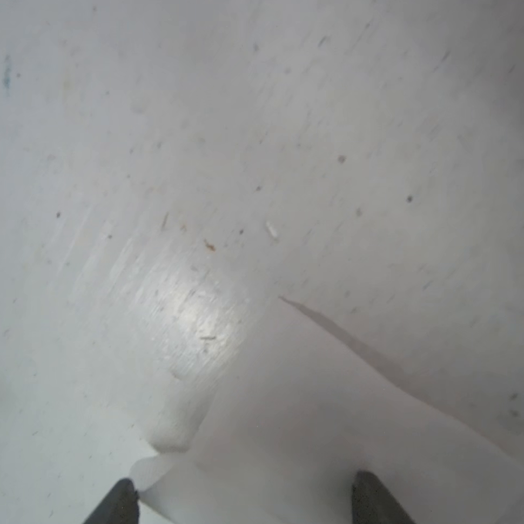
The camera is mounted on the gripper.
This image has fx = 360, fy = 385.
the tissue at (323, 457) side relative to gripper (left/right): Right
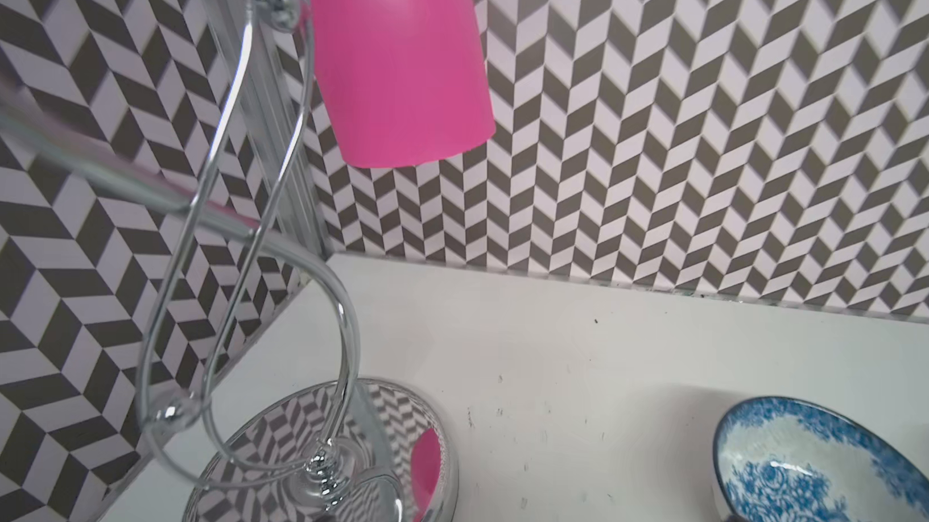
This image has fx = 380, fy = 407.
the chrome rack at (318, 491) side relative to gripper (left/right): Left
